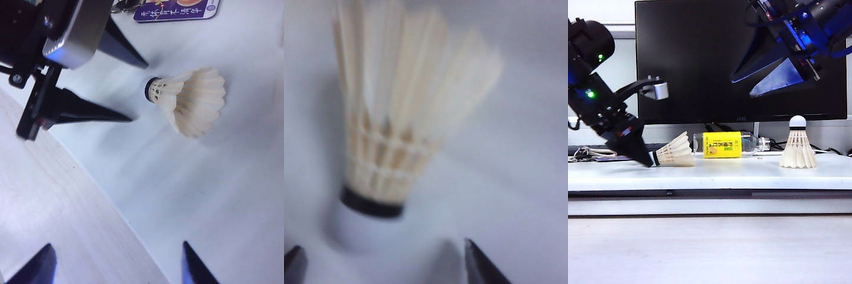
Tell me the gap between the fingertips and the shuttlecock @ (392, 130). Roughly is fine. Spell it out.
Four centimetres
